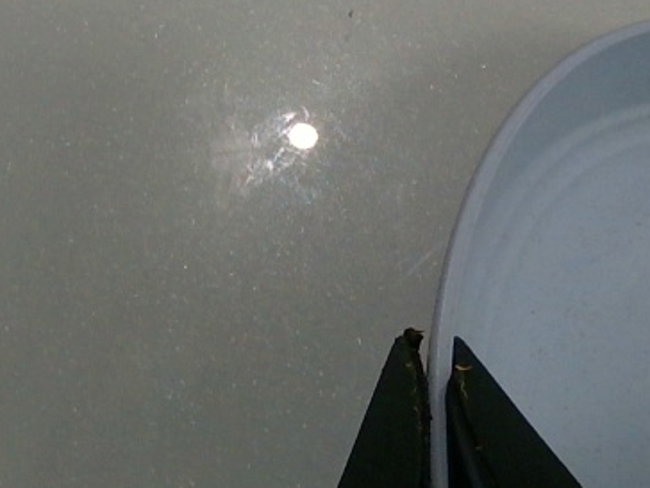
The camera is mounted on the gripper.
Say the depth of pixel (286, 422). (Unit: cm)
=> roughly 16.1 cm
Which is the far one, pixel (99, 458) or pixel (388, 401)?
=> pixel (99, 458)
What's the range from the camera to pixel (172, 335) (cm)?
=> roughly 16.6 cm
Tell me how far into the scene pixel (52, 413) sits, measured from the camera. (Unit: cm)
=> roughly 15.8 cm
